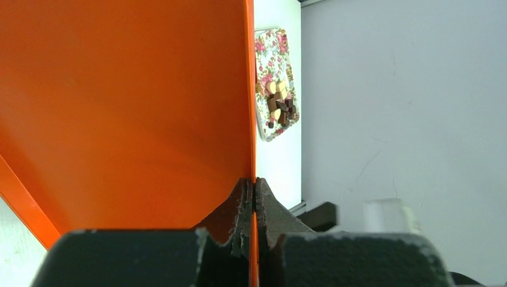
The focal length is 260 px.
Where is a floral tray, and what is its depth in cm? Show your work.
Location: (273, 71)
Edges: (267, 30), (280, 134)
Size in the image = √((280 - 267)² + (134 - 30)²) = 105 px
True size ≈ 30.2 cm
Distance = focal length × true size / size in the image = 260 × 30.2 / 105 = 74.8 cm
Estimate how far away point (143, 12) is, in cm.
14.4
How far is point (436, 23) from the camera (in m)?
0.701
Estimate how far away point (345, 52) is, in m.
0.854
